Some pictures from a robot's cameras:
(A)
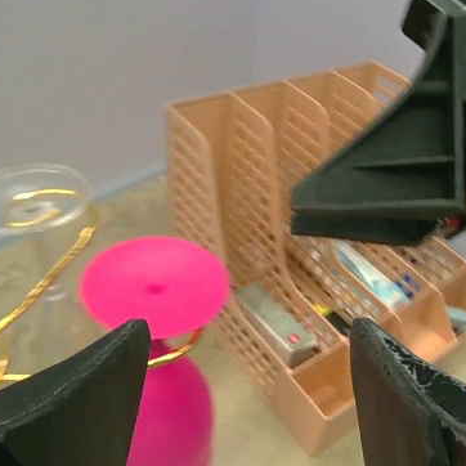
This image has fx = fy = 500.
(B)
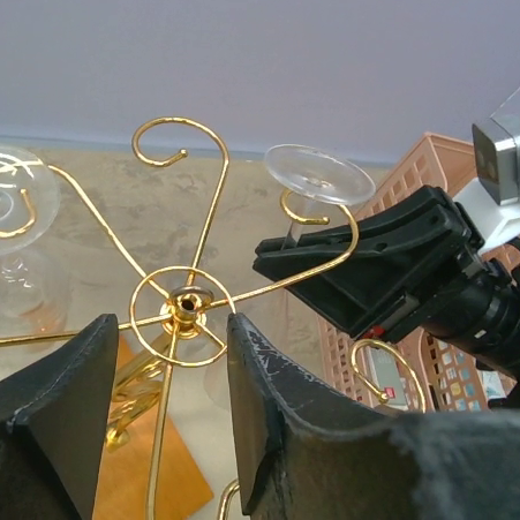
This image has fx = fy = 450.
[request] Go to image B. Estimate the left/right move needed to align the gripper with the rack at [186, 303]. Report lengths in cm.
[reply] right: 0.3 centimeters
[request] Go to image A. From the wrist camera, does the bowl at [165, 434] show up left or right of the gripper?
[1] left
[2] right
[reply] 1
